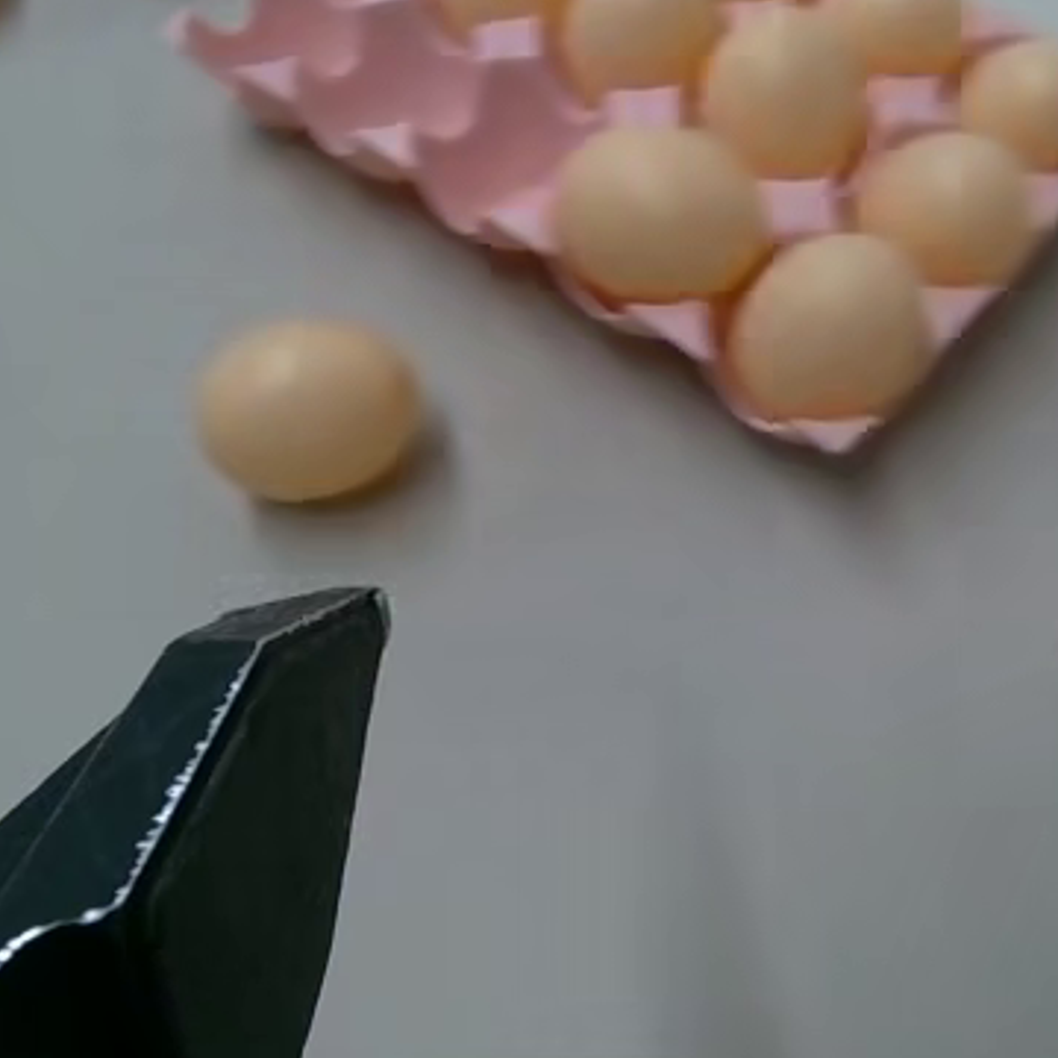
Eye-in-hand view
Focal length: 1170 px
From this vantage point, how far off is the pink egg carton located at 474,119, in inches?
11.7

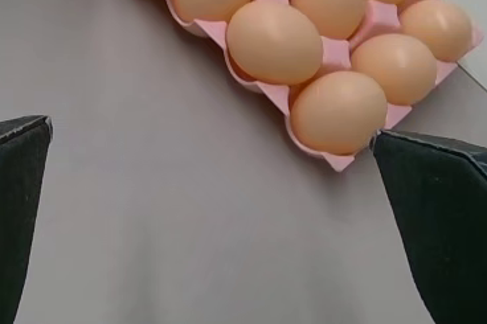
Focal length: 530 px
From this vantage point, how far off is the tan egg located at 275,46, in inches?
9.8

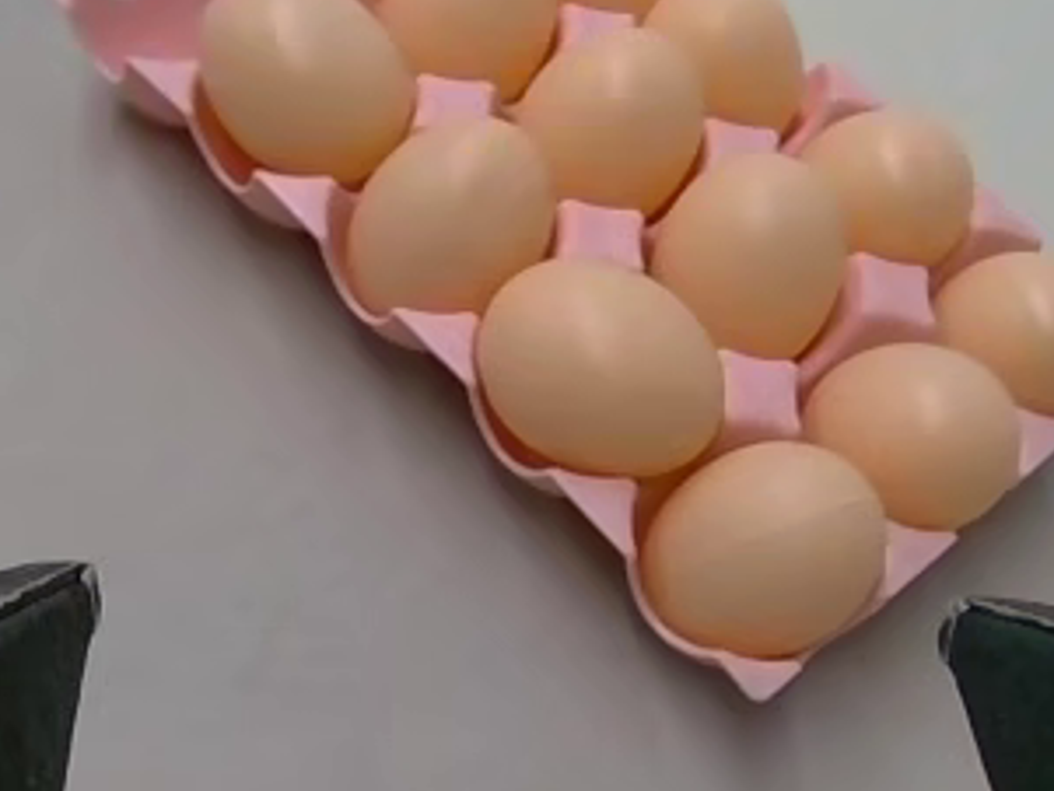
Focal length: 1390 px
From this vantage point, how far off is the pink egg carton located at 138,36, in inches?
13.1

